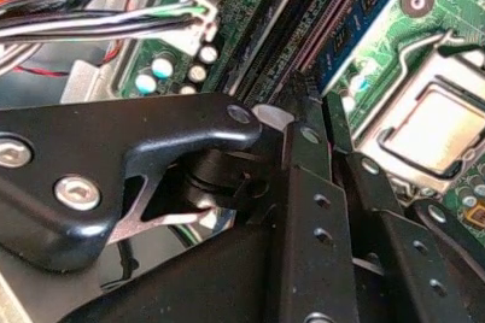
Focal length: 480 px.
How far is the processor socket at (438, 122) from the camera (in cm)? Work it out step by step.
True size ≈ 5.6 cm
Endpoints: (397, 177), (479, 69)
Size in pixels = √((479 - 397)² + (177 - 69)²) = 136 px
Distance from the camera = focal length × true size / size in pixels = 480 × 5.6 / 136 = 19.8 cm
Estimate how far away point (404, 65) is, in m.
0.180
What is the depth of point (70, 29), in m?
0.127
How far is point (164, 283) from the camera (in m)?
0.071
